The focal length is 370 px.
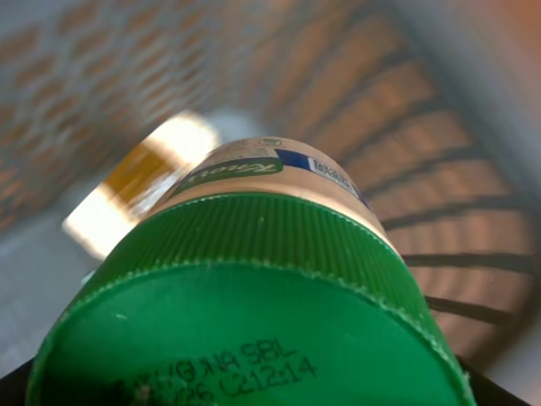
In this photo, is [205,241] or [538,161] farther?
[538,161]

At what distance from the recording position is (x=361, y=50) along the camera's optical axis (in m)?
0.24

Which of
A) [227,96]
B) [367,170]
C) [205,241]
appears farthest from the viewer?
[227,96]

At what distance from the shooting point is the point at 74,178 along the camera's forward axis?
0.33m

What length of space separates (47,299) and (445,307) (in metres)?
0.34

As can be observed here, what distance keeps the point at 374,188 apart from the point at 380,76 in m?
0.10

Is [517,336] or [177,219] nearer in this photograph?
[177,219]

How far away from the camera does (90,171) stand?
339mm

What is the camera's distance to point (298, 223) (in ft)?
0.20

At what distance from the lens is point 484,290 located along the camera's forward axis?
22.2 centimetres

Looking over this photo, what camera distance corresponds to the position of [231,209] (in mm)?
64

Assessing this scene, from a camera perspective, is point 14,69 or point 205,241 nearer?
point 205,241

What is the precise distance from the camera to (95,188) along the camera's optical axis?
33.7 cm

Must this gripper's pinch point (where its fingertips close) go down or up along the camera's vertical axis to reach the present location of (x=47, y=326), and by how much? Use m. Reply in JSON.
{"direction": "down", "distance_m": 0.084}

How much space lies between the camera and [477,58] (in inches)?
7.14

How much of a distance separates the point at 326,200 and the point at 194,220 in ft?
0.09

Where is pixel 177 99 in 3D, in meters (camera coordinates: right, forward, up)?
(-0.085, 0.330, 0.094)

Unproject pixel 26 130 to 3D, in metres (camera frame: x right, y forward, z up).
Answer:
(-0.166, 0.237, 0.049)

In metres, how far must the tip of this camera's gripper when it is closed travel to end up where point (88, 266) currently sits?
0.31

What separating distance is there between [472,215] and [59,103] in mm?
277

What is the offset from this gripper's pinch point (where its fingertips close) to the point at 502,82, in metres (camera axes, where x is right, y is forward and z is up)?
(0.119, 0.088, 0.092)

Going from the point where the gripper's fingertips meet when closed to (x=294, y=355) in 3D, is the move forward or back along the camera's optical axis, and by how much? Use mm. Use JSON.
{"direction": "back", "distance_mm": 42}

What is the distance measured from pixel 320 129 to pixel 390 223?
101 millimetres

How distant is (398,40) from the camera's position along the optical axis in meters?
0.21

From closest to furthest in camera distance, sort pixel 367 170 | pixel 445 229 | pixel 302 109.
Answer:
1. pixel 445 229
2. pixel 367 170
3. pixel 302 109

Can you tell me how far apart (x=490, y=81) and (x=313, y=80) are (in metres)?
0.14

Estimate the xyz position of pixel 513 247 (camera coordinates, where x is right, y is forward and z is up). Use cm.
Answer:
(13.6, 21.2, -2.5)
